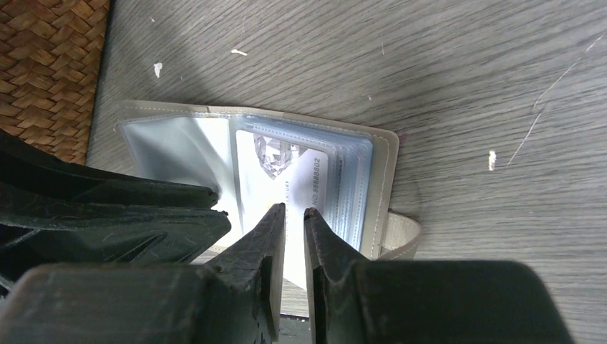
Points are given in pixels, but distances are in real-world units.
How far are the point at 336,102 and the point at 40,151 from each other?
14.4 centimetres

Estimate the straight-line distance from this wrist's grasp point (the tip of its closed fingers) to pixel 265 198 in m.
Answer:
0.031

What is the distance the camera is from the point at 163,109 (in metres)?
0.200

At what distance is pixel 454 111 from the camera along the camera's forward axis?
0.118 meters

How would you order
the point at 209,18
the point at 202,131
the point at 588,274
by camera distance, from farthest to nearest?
the point at 202,131, the point at 209,18, the point at 588,274

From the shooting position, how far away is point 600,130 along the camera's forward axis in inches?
3.93

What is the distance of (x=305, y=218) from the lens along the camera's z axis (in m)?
0.132

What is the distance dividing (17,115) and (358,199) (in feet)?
0.710

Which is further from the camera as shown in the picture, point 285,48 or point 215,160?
point 215,160

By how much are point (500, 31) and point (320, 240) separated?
9.1 cm

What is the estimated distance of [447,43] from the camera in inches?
4.34

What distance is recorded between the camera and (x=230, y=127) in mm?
172

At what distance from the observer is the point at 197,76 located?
0.572 feet

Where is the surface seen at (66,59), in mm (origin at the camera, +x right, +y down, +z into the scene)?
(-140, -70, 184)

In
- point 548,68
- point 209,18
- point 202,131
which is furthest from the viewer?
point 202,131

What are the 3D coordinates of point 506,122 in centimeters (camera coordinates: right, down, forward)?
(7.5, -1.9, 11.2)

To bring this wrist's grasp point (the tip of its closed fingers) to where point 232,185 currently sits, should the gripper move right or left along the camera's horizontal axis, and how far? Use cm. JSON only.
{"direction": "left", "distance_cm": 3.9}

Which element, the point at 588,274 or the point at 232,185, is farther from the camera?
the point at 232,185

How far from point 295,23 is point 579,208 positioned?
0.132m

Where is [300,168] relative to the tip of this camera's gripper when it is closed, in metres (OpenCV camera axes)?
(0.004, -0.022, 0.006)

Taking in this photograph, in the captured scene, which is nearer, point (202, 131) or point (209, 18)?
point (209, 18)

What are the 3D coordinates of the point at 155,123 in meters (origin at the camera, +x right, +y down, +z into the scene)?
(-0.097, -0.035, 0.207)

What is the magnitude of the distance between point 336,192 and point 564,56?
3.82 inches

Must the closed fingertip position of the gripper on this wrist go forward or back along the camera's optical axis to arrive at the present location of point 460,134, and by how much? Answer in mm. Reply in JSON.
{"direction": "back", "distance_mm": 29}

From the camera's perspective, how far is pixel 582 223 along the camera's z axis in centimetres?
11.3

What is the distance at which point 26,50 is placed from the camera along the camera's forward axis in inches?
6.44

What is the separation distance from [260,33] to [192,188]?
0.094 m
